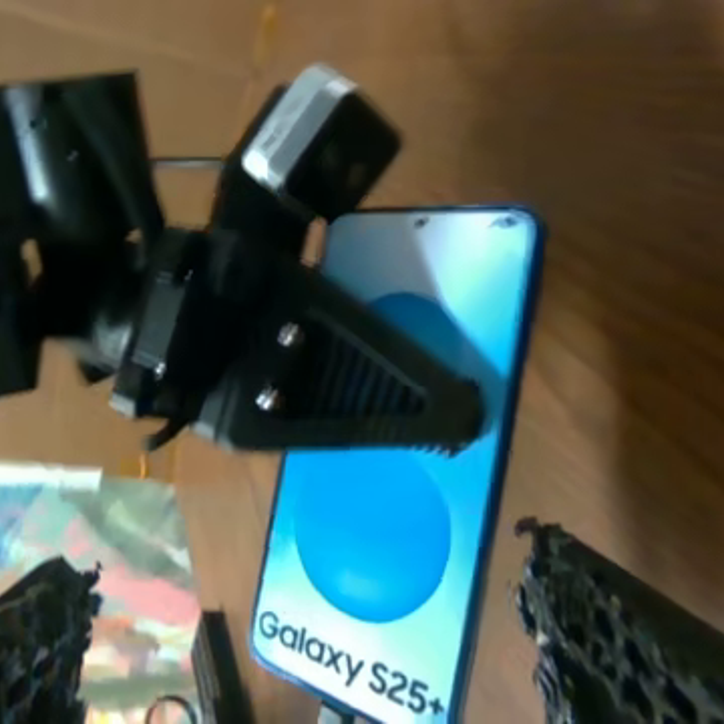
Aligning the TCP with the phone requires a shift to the right.
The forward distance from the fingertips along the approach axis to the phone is 92 mm.
